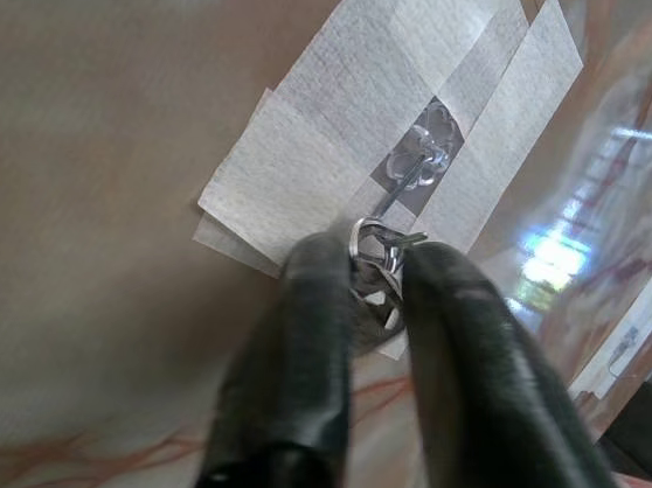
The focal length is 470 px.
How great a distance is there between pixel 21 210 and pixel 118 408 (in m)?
0.056

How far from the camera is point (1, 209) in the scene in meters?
0.078

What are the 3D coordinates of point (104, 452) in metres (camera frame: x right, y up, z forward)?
(-0.055, -0.052, 0.117)

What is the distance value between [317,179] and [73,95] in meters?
0.054

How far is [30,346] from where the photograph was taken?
0.303ft

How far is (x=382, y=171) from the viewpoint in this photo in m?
0.124

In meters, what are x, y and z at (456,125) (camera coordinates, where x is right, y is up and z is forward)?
(0.037, 0.034, 0.132)

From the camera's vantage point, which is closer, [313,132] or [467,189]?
[313,132]

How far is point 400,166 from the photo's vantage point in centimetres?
12.7

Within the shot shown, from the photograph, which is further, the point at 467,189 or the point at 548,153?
the point at 548,153

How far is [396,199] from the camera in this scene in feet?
0.431

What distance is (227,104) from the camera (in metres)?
0.092

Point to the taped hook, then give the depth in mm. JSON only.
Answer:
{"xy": [404, 176], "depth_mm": 130}

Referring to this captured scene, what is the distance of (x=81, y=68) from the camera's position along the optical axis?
7.5cm

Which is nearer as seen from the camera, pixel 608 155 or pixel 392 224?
pixel 392 224

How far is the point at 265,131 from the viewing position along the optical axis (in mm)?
100

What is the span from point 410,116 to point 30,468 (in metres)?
0.123

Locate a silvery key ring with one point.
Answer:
[368,243]

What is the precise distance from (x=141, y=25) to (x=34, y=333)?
0.062m
